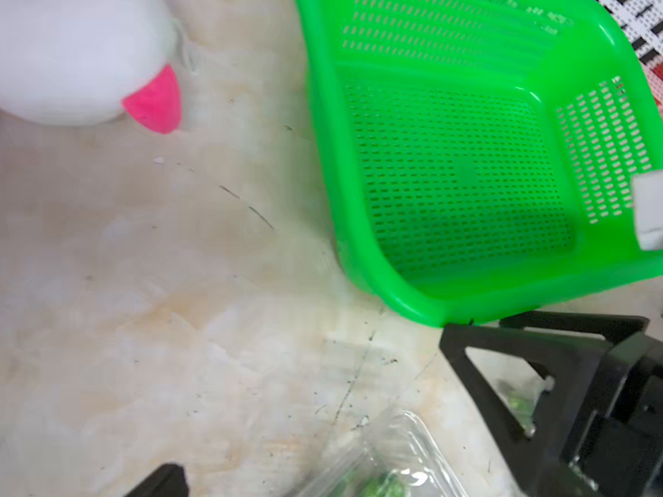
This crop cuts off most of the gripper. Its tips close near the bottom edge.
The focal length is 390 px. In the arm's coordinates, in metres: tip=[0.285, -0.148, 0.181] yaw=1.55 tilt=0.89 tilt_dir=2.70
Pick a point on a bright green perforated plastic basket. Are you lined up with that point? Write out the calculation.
Bright green perforated plastic basket: at (399, 298)
Going straight down, the gripper lands at: (233, 434)
Gap right in the image ≈ 0.063 m
Gap up in the image ≈ 0.068 m
Image right, in the arm's axes = (cos(yaw), sin(yaw)) = (cos(1.55), sin(1.55)) = (0.021, 1.000)
Image up, in the arm's axes = (-sin(yaw), cos(yaw)) = (-1.000, 0.021)
Move = gap right × image right + gap up × image up = 0.063 × (0.021, 1.000) + 0.068 × (-1.000, 0.021) = (-0.067, 0.064) m
Target = tip + move = (0.285, -0.148) + (-0.067, 0.064) = (0.218, -0.084) m
Distance to move = √((-0.067)² + 0.064²) = 0.093 m
Lined up (within 0.02 m)? 0.093 ≥ 0.02, so no
